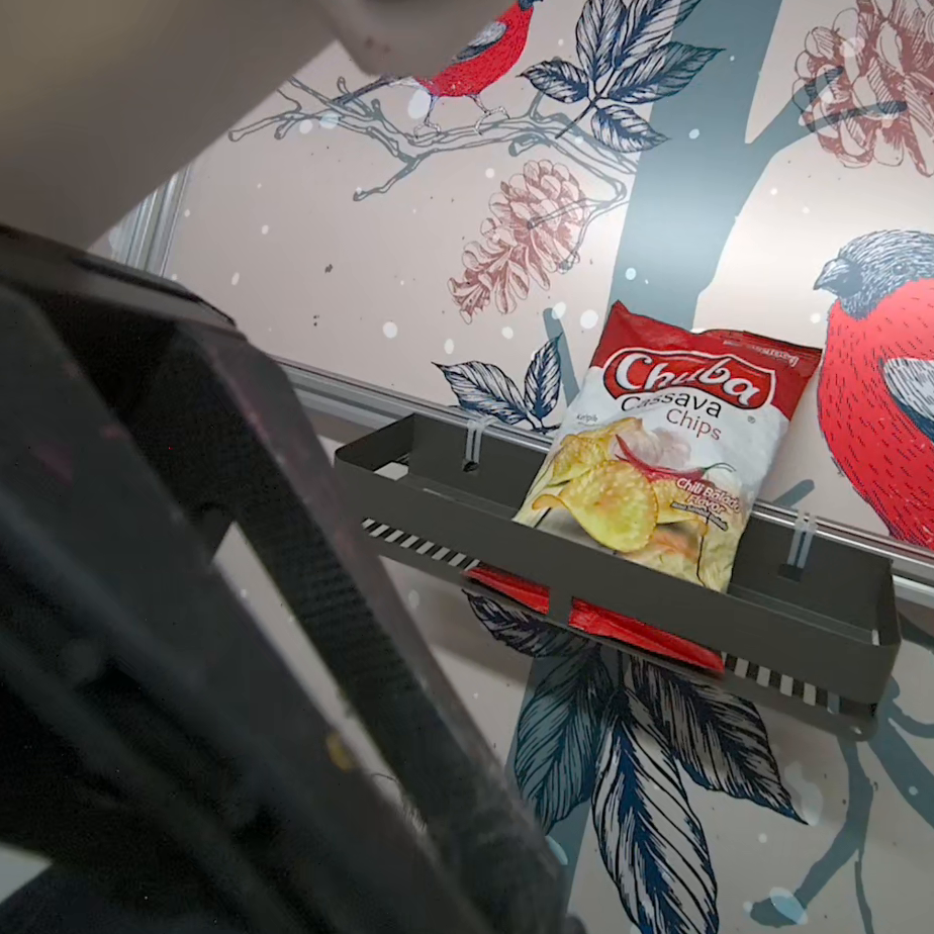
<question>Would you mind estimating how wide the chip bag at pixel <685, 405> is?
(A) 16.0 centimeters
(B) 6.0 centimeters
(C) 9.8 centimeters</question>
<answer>A</answer>
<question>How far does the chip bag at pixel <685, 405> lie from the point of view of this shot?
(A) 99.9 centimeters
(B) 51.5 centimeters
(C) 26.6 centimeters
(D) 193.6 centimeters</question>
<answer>B</answer>
